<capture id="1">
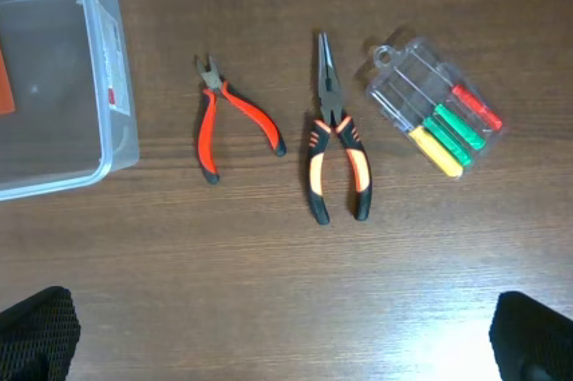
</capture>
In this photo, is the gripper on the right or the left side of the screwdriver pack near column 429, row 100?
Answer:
left
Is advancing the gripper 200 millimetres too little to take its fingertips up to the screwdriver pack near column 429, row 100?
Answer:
yes
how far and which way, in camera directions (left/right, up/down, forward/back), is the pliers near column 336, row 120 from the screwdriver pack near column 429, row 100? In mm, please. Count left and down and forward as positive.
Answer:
[83, 18, -6]
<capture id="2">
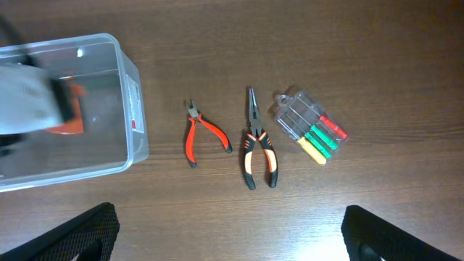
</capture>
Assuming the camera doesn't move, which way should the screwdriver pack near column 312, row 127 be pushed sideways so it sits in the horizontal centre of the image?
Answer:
left
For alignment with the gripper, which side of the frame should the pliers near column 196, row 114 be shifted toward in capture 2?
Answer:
right
